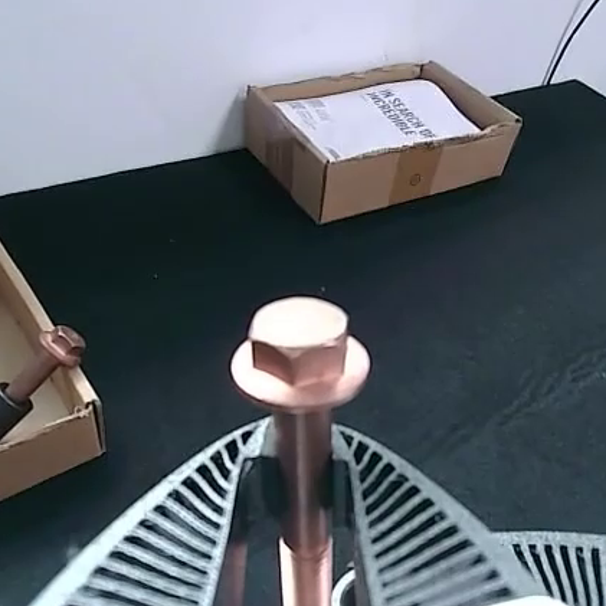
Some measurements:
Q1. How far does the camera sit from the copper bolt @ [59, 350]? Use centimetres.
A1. 27.5 centimetres

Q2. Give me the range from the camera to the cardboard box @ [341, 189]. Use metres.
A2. 0.440 metres

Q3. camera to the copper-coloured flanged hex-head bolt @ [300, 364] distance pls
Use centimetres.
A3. 9.6 centimetres

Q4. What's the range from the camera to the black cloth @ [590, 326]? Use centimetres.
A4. 42.8 centimetres

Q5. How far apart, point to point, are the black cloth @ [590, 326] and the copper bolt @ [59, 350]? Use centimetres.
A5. 31.7 centimetres

